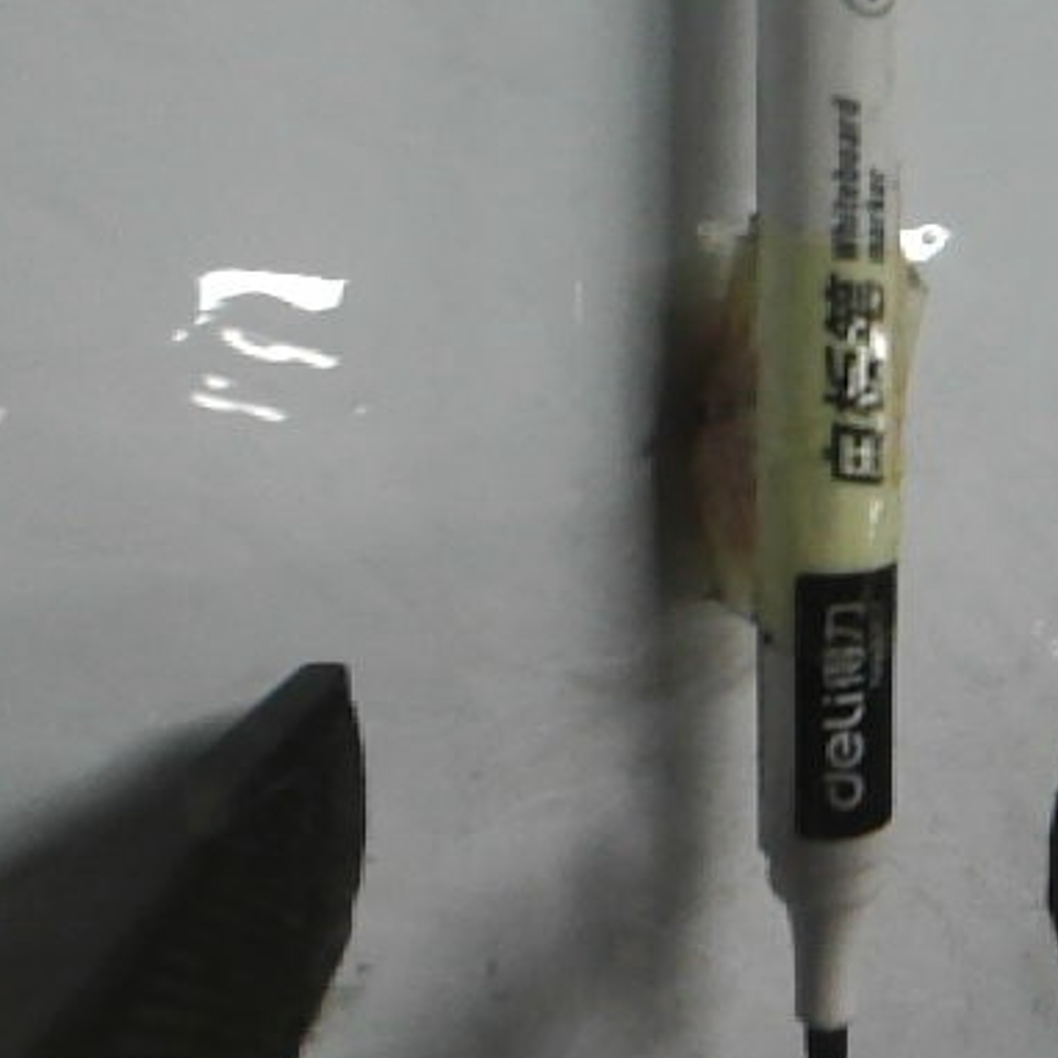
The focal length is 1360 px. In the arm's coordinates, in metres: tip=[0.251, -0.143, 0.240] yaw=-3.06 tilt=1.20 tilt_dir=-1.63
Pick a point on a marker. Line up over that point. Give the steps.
Marker: pixel (840, 461)
Where the gripper would land: (536, 1004)
Gap right in the picture ≈ 0.007 m
Gap up in the picture ≈ 0.028 m
Picture right, in the arm's axes = (cos(yaw), sin(yaw)) = (cos(-3.06), sin(-3.06)) = (-0.997, -0.082)
Picture up, in the arm's axes = (-sin(yaw), cos(yaw)) = (0.082, -0.997)
Move = gap right · picture right + gap up · picture up = 0.007 · (-0.997, -0.082) + 0.028 · (0.082, -0.997) = (-0.005, -0.028) m
New position = tip + move = (0.251, -0.143) + (-0.005, -0.028) = (0.246, -0.171) m
Length of the move = √((-0.005)² + (-0.028)²) = 0.028 m
Lined up already (within 0.02 m)? 0.028 ≥ 0.02, so no
